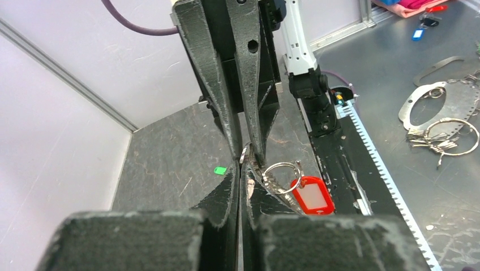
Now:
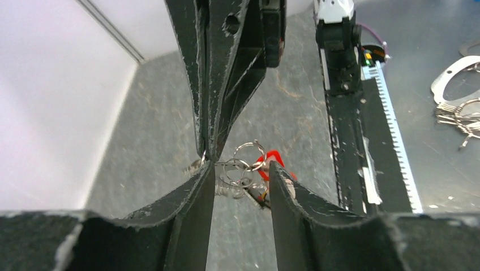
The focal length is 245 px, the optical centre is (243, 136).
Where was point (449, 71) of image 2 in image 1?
[410, 100]
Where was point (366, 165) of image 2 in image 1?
[359, 197]
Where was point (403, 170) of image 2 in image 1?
[394, 196]
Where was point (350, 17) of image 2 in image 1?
[314, 68]
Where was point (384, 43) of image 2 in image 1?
[350, 84]
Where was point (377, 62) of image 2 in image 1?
[348, 101]
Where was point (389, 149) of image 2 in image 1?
[376, 178]
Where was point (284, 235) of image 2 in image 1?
on the gripper
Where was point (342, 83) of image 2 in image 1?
[321, 125]
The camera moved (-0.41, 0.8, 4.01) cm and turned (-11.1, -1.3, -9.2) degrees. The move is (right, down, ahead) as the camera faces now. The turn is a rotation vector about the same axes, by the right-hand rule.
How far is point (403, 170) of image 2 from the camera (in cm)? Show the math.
Match in image 1: (394, 196)
Lens distortion: small
Without the rotation = (394, 196) rotated by (11.1, 1.3, 9.2) degrees = (388, 171)
Shift in x = 388 - 403 = -15 px
Pixels from centre = 388 - 243 = 145 px
Depth = (focal length · move right - pixels from centre · move ahead) / shift = (245 · (-0.41) - 145 · 4.01) / (-15) = (-100.45 - 581.45) / (-15) = -681.9 / (-15) = 45.5 cm
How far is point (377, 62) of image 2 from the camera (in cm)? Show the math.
Match in image 1: (348, 101)
Lens distortion: small
Without the rotation = (348, 101) rotated by (11.1, 1.3, 9.2) degrees = (368, 69)
Shift in x = 368 - 377 = -9 px, too small to triangulate
Estimated depth ≈ 58.1 cm
